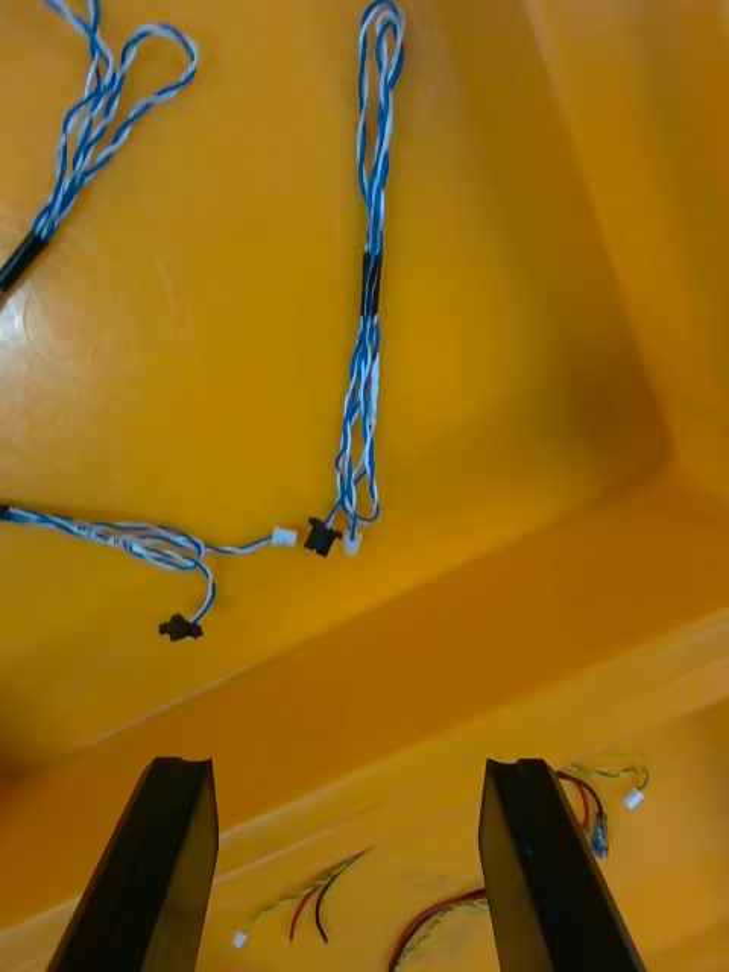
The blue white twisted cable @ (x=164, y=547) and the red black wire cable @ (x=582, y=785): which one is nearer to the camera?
the blue white twisted cable
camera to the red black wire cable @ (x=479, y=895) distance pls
285 millimetres
